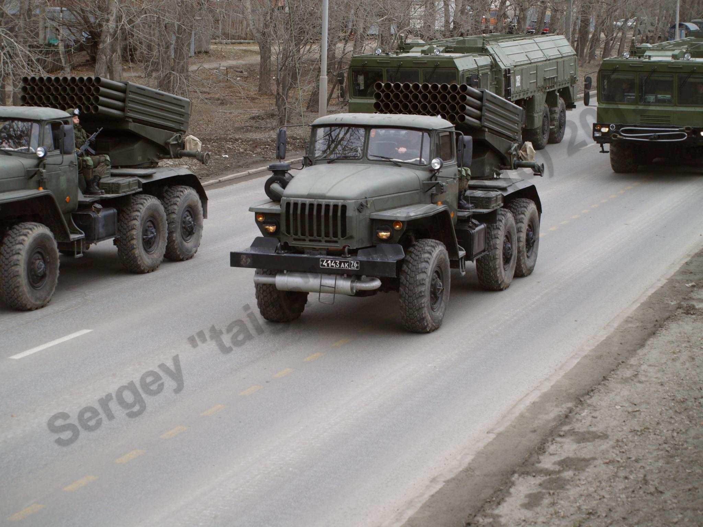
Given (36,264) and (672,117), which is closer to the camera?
(36,264)

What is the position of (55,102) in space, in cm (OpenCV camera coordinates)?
(-423, -230, 1369)

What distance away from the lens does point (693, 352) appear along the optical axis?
9.81 meters

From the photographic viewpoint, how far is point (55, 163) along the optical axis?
472 inches

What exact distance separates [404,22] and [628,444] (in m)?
26.2

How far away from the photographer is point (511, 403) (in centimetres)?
855

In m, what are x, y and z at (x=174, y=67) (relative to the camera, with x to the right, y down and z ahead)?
(-4.73, -5.26, 25.66)

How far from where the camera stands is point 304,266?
32.6ft

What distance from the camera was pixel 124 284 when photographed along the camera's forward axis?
12852mm

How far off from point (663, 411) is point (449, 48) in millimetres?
16392

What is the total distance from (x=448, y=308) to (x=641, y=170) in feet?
41.5

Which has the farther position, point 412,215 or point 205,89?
point 205,89

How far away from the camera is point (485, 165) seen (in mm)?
13148

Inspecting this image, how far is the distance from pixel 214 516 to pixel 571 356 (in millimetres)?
4668

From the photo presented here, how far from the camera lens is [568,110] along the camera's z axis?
32.6 meters

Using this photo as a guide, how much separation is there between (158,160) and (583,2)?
3748 centimetres

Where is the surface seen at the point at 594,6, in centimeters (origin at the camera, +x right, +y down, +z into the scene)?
(1300, -1374, 5119)

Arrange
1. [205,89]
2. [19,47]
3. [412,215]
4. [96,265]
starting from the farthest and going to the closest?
1. [205,89]
2. [19,47]
3. [96,265]
4. [412,215]

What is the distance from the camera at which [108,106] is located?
13641mm

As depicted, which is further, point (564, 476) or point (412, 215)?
point (412, 215)

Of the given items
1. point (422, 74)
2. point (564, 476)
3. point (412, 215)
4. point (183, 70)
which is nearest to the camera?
point (564, 476)

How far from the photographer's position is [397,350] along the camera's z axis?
9992 mm

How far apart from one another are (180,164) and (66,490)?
15923 mm
